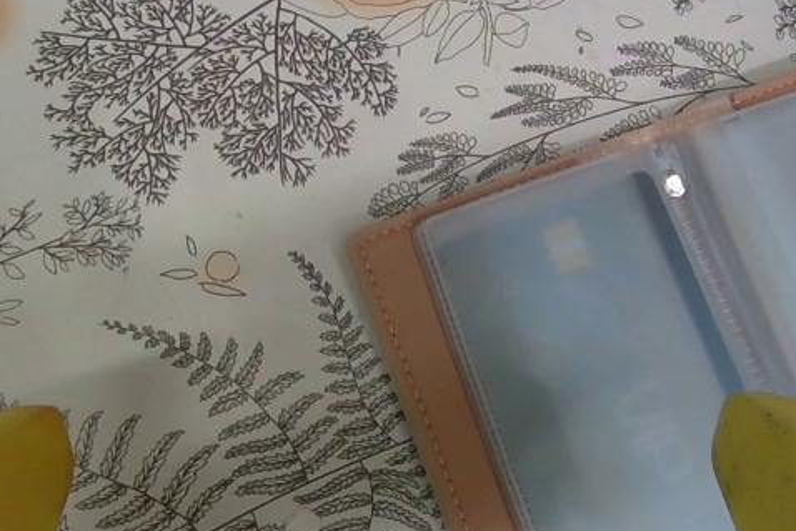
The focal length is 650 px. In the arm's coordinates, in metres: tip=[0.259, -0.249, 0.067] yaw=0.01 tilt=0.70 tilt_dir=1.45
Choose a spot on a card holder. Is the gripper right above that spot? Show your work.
Card holder: at (570, 312)
Spot straight below the gripper: (364, 406)
Error right in the picture ~ 0.045 m
Error up in the picture ~ 0.020 m
Picture right, in the arm's axes = (cos(yaw), sin(yaw)) = (cos(0.01), sin(0.01)) = (1.000, 0.010)
Picture up, in the arm's axes = (-sin(yaw), cos(yaw)) = (-0.010, 1.000)
Move = error right * picture right + error up * picture up = 0.045 * (1.000, 0.010) + 0.020 * (-0.010, 1.000) = (0.045, 0.020) m
Goal = tip + move = (0.259, -0.249) + (0.045, 0.020) = (0.304, -0.229) m
Length of the move = sqrt(0.045**2 + 0.020**2) = 0.049 m
Lined up (within 0.02 m)? 0.049 >= 0.02, so no
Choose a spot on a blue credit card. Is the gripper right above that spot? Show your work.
Blue credit card: at (590, 345)
Spot straight below the gripper: (364, 406)
Error right in the picture ~ 0.049 m
Error up in the picture ~ 0.013 m
Picture right, in the arm's axes = (cos(yaw), sin(yaw)) = (cos(0.01), sin(0.01)) = (1.000, 0.010)
Picture up, in the arm's axes = (-sin(yaw), cos(yaw)) = (-0.010, 1.000)
Move = error right * picture right + error up * picture up = 0.049 * (1.000, 0.010) + 0.013 * (-0.010, 1.000) = (0.049, 0.013) m
Goal = tip + move = (0.259, -0.249) + (0.049, 0.013) = (0.308, -0.236) m
Length of the move = sqrt(0.049**2 + 0.013**2) = 0.051 m
Lined up (within 0.02 m)? 0.051 >= 0.02, so no
